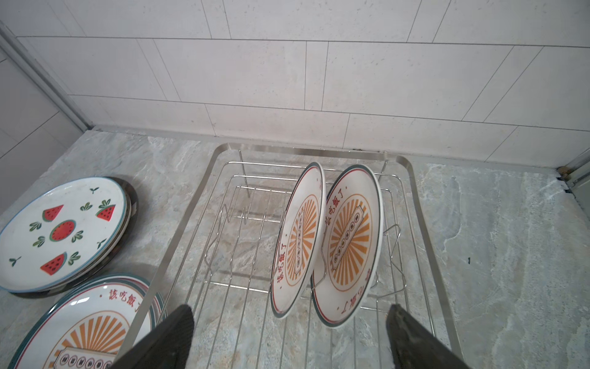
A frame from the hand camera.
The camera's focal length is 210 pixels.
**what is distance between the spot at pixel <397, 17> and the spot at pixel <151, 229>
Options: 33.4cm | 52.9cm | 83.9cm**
52.9cm

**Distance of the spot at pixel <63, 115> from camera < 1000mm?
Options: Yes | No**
Yes

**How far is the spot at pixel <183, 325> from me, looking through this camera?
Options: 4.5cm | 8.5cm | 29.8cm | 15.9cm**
8.5cm

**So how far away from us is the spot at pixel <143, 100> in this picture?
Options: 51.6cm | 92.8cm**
51.6cm

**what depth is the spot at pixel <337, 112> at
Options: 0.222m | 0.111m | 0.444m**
0.444m

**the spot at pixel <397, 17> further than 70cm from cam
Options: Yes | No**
No

